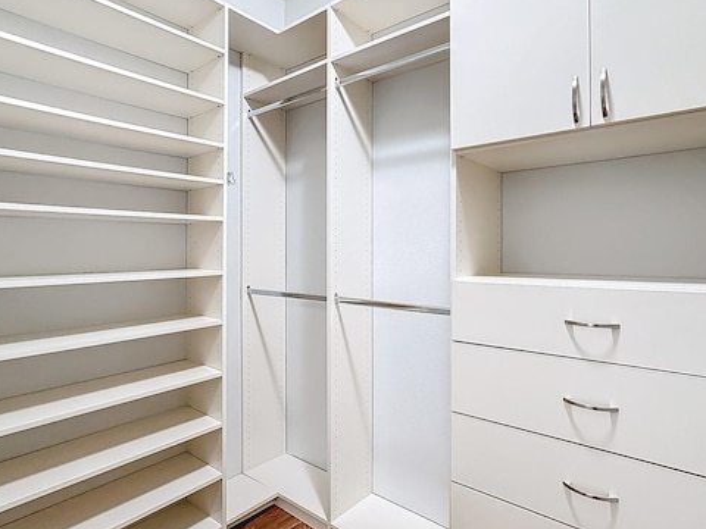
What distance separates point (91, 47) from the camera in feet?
5.49

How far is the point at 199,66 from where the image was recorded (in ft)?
6.24

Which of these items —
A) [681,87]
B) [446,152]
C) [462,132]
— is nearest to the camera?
[681,87]

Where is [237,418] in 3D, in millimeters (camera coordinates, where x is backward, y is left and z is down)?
(-2275, 614, 808)

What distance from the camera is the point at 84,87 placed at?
1.60 m

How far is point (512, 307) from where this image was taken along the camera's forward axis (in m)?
1.30

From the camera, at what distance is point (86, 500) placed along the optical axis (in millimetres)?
1663

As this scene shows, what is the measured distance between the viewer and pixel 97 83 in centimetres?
157

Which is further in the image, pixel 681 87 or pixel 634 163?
pixel 634 163

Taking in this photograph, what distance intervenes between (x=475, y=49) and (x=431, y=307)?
909 mm

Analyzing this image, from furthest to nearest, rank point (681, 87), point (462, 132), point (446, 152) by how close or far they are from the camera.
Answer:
1. point (446, 152)
2. point (462, 132)
3. point (681, 87)

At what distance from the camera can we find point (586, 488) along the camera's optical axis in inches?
47.4

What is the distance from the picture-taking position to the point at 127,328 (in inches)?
66.8

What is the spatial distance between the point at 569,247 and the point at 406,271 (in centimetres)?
69

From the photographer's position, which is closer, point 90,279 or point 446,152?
point 90,279

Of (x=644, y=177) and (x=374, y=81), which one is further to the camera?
(x=374, y=81)

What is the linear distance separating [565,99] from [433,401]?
1323mm

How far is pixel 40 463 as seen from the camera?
1516 millimetres

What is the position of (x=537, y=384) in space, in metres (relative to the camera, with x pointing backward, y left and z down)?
(-1.27, -0.53, 0.35)

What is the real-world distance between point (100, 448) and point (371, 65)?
6.28 feet

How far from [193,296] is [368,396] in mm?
961

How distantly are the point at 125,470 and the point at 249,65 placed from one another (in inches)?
80.6

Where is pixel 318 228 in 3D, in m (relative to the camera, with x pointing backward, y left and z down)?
(-2.30, 0.19, -0.20)
